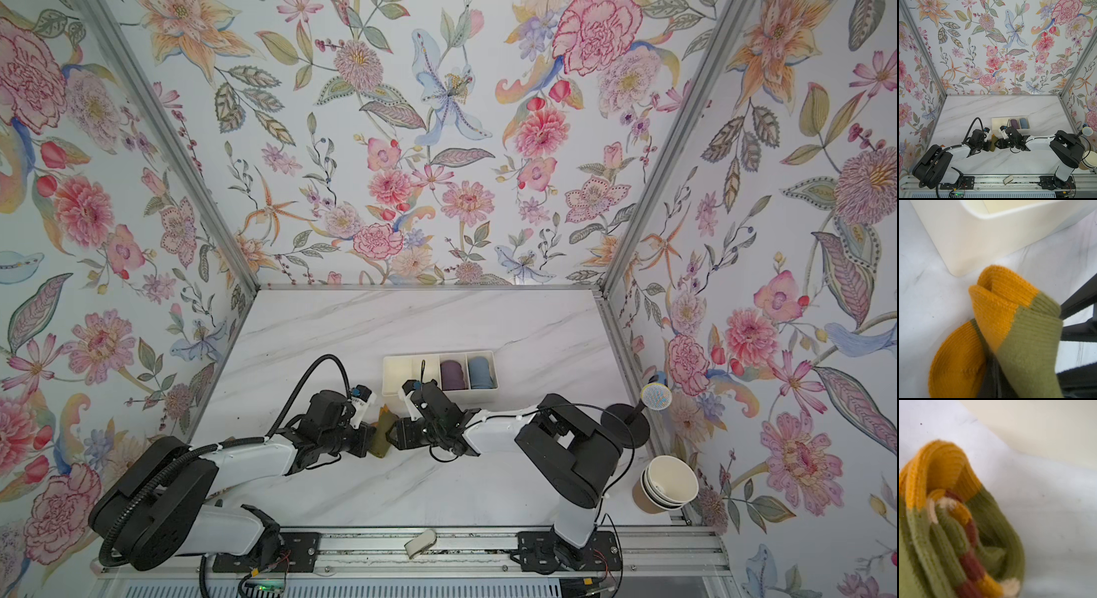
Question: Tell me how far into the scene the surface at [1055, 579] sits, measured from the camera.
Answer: 104 mm

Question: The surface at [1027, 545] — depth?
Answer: 110 mm

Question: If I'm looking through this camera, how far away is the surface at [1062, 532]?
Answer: 105 mm

